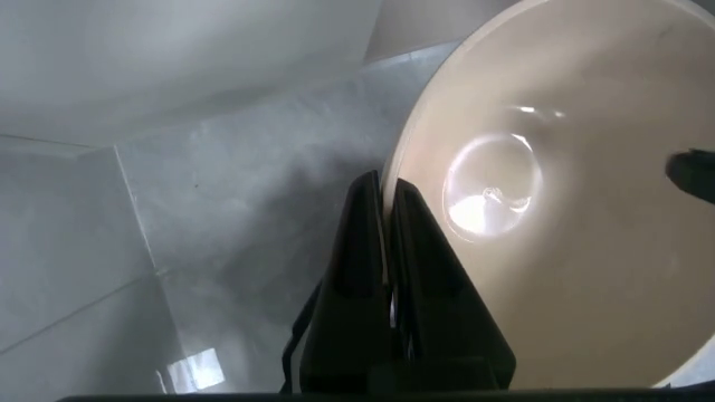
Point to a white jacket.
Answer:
not visible
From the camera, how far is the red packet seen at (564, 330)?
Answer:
not in this picture
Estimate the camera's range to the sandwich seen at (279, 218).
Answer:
no sandwich in this image
